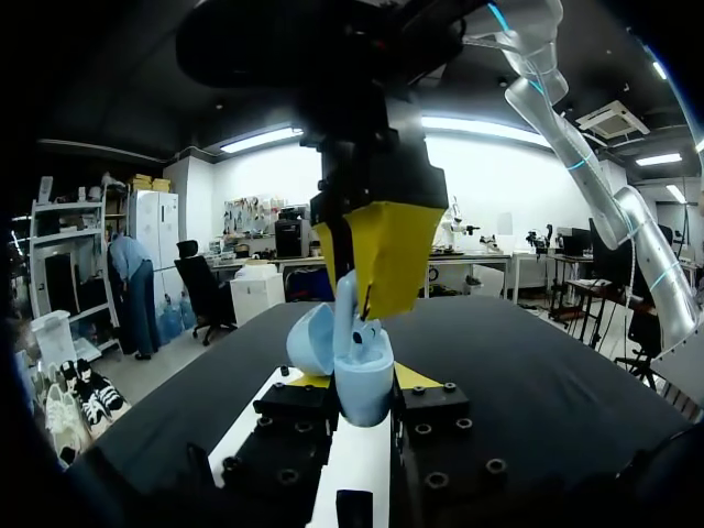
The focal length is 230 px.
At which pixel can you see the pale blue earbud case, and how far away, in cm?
(363, 389), 8.2 cm

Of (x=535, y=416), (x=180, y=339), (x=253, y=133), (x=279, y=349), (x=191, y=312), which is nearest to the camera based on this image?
(x=535, y=416)

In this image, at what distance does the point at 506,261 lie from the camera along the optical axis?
84.30 inches

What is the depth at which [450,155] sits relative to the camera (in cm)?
278.4

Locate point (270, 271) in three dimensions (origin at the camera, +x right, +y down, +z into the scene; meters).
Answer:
(-0.953, -0.058, 2.119)

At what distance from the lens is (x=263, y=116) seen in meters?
2.442

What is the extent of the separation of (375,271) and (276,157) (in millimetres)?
3660

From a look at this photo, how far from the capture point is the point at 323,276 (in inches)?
108.05

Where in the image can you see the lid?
[310,336]

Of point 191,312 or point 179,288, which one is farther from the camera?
point 179,288

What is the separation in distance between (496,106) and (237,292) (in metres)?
3.841

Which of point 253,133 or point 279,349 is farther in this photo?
point 253,133

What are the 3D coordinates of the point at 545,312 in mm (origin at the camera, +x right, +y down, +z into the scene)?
(2256, 457, 2310)

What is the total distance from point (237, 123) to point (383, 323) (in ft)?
11.953

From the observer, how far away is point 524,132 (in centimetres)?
231.7

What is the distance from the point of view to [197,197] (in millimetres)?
2774

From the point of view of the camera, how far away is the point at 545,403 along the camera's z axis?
17.8 cm

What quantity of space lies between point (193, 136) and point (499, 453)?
4336 millimetres

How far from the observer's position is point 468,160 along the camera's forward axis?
2768 mm
